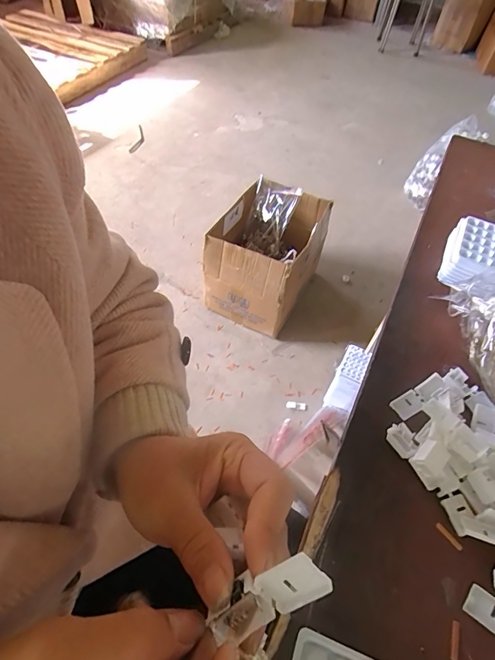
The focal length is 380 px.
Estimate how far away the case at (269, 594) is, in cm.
16.2
